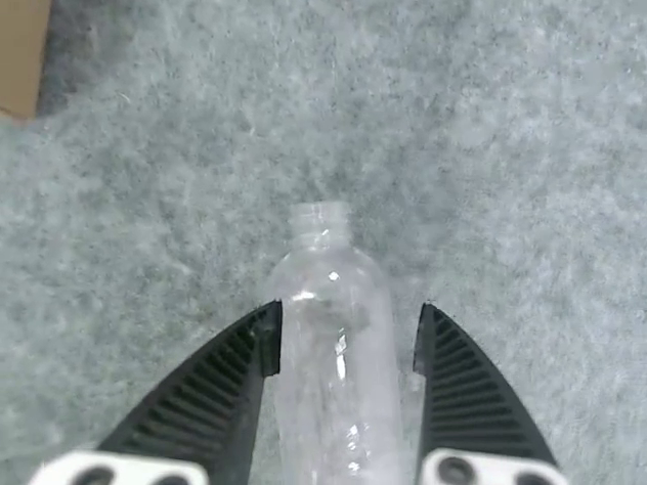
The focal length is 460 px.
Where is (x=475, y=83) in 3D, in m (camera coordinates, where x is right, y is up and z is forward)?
(0.061, 0.064, 0.185)

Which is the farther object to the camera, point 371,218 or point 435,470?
point 371,218

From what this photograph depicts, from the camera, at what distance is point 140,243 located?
0.154 metres

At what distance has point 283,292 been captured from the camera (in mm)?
169

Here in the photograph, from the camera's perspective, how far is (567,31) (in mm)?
196

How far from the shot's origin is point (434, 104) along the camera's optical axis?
0.181 m

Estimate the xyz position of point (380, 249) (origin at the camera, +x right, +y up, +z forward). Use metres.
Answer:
(0.022, -0.003, 0.179)

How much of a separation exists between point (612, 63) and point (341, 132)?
0.133 m

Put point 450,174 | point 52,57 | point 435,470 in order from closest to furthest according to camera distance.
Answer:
point 435,470, point 52,57, point 450,174

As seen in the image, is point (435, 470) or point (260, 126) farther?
point (260, 126)

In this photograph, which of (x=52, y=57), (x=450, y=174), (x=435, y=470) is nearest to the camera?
(x=435, y=470)

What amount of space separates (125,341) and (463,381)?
11.1cm

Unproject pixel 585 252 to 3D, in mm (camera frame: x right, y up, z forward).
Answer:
(119, -4, 208)

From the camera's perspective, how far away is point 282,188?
0.544 feet

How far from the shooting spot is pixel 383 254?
0.180 metres

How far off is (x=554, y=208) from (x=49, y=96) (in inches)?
7.71

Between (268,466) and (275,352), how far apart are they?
7.2 cm

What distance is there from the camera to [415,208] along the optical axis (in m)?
0.182

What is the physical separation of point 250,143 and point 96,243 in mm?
60

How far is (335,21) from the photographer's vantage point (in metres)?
0.167

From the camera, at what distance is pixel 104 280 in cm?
15.2

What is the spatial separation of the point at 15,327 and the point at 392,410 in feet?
0.446

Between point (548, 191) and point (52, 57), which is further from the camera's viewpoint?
point (548, 191)
